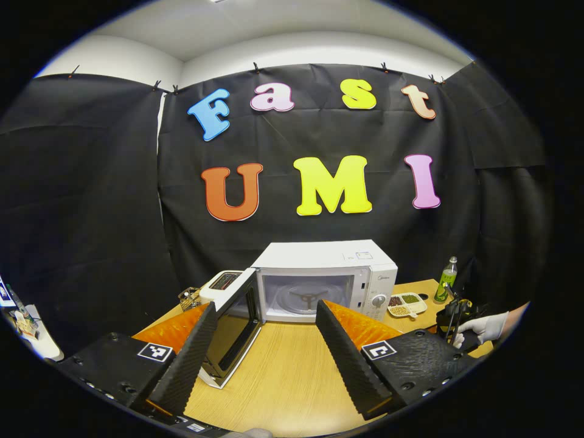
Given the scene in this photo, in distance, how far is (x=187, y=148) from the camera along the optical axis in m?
0.82

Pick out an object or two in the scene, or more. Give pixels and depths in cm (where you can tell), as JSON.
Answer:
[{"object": "white microwave", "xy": [328, 274], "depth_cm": 47.0}, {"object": "white toaster", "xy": [223, 281], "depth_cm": 55.2}, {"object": "small wire basket", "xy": [185, 298]}]

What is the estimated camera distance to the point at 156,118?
0.74 meters

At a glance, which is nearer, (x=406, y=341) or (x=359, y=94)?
(x=406, y=341)

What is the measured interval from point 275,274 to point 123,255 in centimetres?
71.4

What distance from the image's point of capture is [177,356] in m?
0.06

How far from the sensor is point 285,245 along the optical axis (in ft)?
2.23

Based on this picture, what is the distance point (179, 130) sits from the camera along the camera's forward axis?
80.9 centimetres

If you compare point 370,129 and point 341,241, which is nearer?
point 341,241

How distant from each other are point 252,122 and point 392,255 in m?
0.96

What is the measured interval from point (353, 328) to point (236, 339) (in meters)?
0.43

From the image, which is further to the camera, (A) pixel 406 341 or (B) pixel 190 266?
(B) pixel 190 266

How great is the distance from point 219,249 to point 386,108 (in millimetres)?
1144

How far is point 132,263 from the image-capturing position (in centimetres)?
64.4

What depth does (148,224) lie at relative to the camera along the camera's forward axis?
740 millimetres

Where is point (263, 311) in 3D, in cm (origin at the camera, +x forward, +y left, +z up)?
(52.9, 8.2, -32.0)

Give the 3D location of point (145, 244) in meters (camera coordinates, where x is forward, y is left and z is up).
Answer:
(0.713, 0.682, -0.137)

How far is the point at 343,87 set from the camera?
74.9 cm
